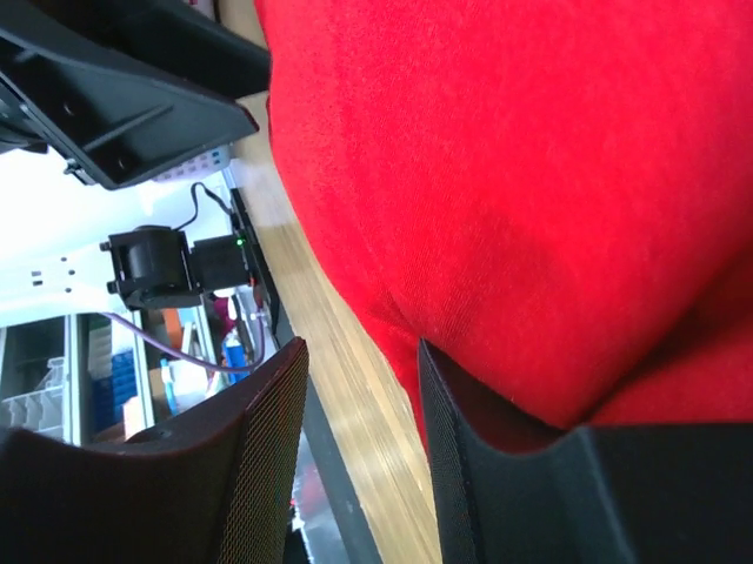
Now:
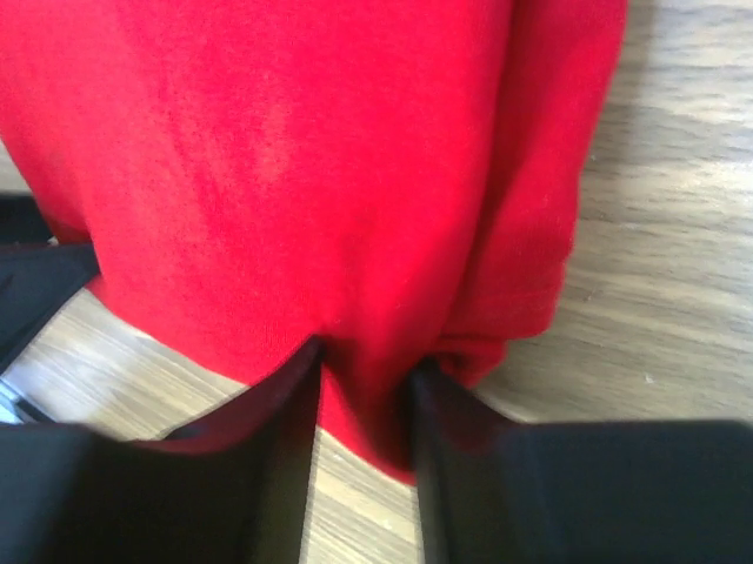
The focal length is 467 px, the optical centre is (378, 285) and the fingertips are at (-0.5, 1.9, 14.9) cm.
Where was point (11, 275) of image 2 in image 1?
[172, 105]
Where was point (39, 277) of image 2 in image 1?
[194, 118]
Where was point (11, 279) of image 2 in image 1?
[172, 108]
